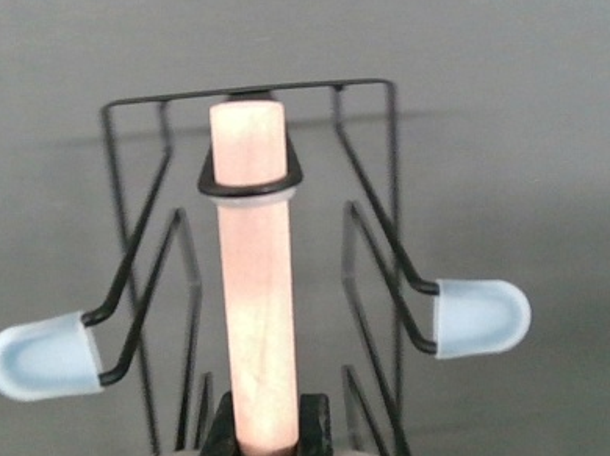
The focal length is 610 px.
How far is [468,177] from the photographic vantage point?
40.2 centimetres

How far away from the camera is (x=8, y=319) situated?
1.320 ft

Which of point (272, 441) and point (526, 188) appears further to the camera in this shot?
point (526, 188)

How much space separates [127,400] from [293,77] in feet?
0.815

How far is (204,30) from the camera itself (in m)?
0.366

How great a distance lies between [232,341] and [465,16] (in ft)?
1.046

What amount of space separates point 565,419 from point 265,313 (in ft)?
1.365

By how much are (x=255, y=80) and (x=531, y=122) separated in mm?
181

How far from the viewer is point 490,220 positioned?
1.347 ft

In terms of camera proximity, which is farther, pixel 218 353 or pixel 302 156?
pixel 218 353

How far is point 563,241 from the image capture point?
418mm

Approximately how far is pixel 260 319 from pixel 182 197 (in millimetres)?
283

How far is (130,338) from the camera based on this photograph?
15.72 inches

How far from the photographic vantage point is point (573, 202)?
412 mm

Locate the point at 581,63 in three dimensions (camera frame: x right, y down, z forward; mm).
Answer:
(179, -107, 388)

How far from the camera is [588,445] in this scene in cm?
46.4

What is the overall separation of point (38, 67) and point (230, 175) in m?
0.303

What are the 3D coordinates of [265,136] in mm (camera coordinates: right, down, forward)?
(-7, -16, 109)

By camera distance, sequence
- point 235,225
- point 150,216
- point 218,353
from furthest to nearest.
point 218,353, point 150,216, point 235,225

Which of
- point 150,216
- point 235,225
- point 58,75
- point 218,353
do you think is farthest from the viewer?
point 218,353

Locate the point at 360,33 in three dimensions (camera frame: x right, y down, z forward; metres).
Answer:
(0.034, -0.120, 0.373)

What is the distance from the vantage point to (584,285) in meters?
0.429

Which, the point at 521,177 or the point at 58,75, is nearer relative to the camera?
the point at 58,75
